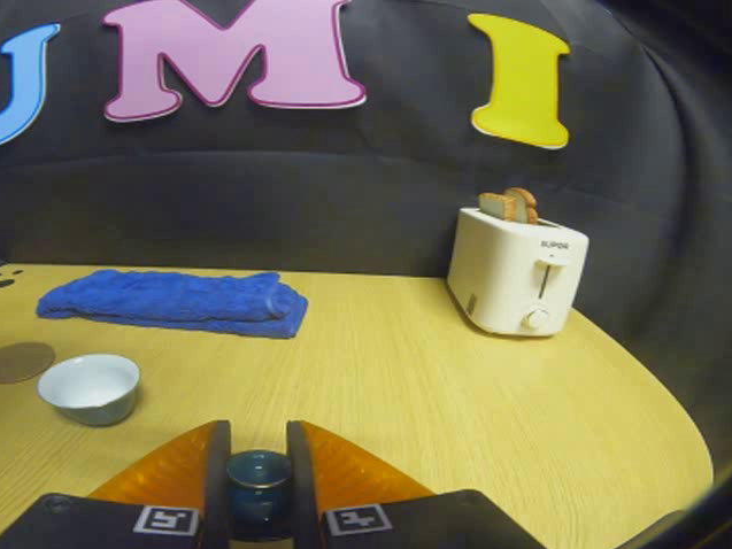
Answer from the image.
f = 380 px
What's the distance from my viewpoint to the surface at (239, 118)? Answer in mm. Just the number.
456
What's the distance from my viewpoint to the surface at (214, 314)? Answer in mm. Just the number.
409
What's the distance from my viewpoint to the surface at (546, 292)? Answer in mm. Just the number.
425
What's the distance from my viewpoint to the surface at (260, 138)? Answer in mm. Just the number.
474
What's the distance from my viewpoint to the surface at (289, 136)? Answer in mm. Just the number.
480
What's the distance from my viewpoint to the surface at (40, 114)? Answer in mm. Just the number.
366
